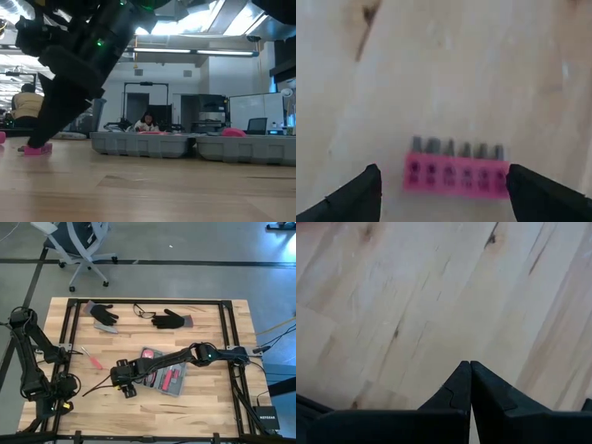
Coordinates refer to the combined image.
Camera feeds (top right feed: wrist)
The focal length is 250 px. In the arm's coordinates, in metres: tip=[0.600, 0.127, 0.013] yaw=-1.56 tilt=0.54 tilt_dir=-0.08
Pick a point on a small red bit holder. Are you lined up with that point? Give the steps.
Small red bit holder: pixel (457, 174)
Going straight down, the gripper lands at: (445, 182)
Offset right in the image ~ 0.006 m
Offset up in the image ~ 0.004 m
Image right, in the arm's axes = (cos(yaw), sin(yaw)) = (cos(-1.56), sin(-1.56)) = (0.011, -1.000)
Image up, in the arm's axes = (-sin(yaw), cos(yaw)) = (1.000, 0.011)
Move = offset right * image right + offset up * image up = 0.006 * (0.011, -1.000) + 0.004 * (1.000, 0.011) = (0.004, -0.006) m
Target = tip + move = (0.600, 0.127) + (0.004, -0.006) = (0.604, 0.121) m
Distance to move = sqrt(0.004**2 + (-0.006)**2) = 0.007 m
Lined up (within 0.02 m)? 0.007 < 0.02, so yes
